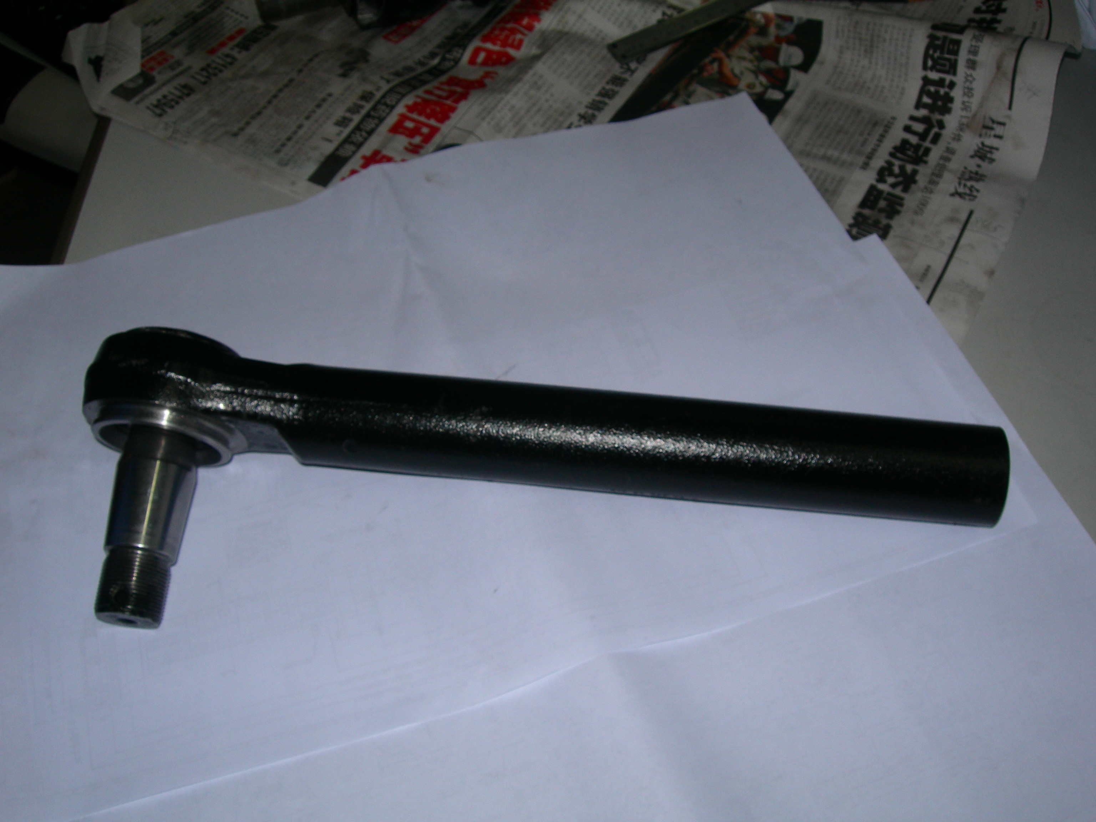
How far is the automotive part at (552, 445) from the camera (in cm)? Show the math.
Endpoints: (115, 485), (1006, 433)
Physical size ≈ 35.5 cm
Apparent size = √((1006 − 115)² + (485 − 433)²) = 893 px
Focal length ≈ 1200 px
Distance from the camera = focal length × physical size / apparent size = 1200 × 35.5 / 893 = 47.7 cm
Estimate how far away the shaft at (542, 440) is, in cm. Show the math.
Endpoints: (111, 493), (1009, 439)
Physical size ≈ 35.8 cm
Apparent size = √((1009 − 111)² + (493 − 439)²) = 900 px
Distance from the camera = focal length × physical size / apparent size = 1200 × 35.8 / 900 = 47.7 cm
